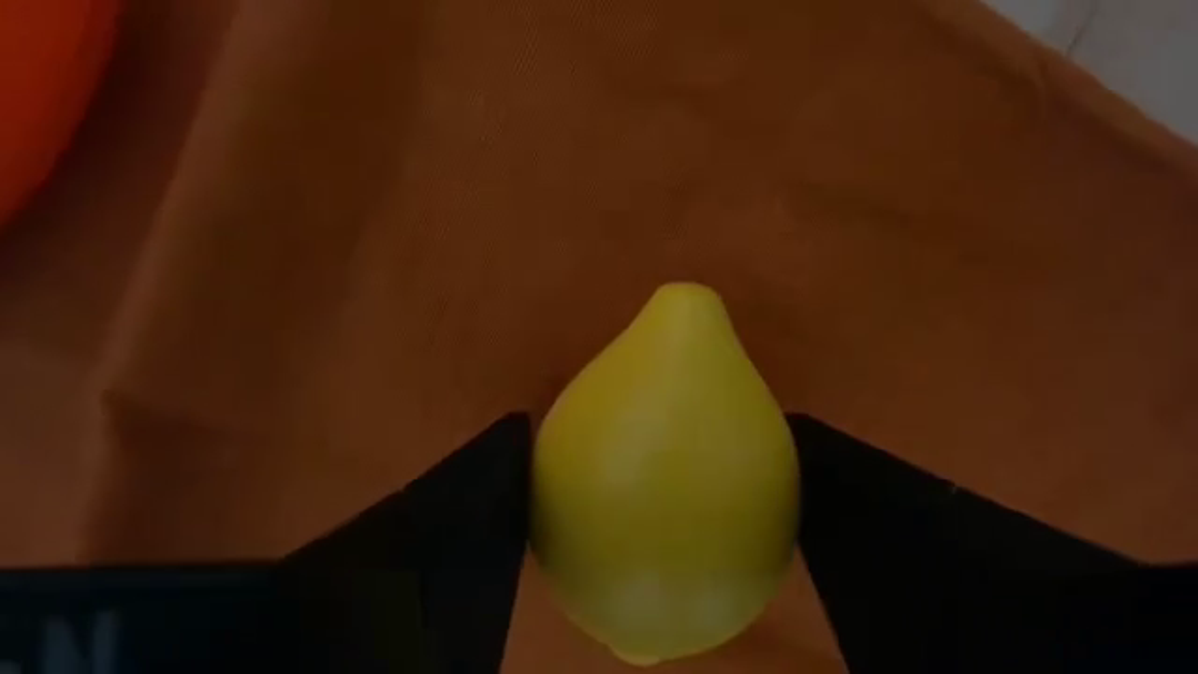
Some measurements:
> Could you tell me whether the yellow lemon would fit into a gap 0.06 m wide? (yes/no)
yes
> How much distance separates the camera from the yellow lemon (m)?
0.088
